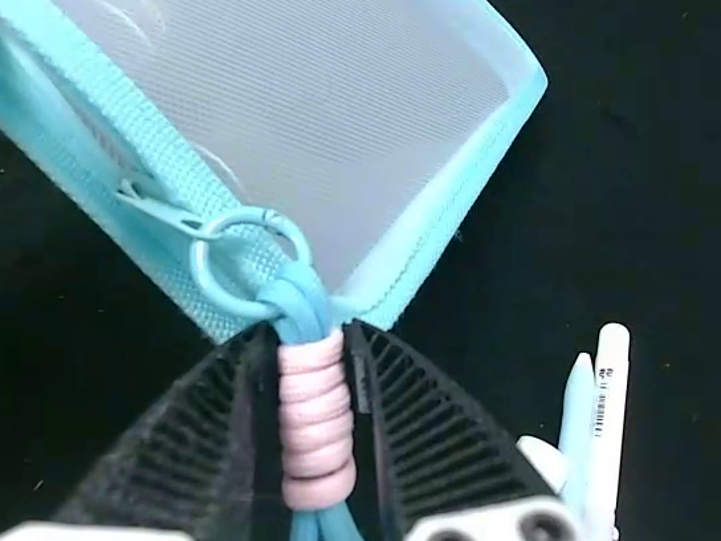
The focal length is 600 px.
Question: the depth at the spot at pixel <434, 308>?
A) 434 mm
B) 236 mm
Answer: B)

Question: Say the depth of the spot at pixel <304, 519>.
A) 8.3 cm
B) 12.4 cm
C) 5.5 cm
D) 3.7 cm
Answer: B)

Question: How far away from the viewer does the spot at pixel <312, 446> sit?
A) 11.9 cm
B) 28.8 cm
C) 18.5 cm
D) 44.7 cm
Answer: A)

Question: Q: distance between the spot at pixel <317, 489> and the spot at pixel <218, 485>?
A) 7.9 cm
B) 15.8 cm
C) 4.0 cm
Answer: C)

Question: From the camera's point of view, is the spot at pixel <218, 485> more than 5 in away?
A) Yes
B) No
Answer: B)

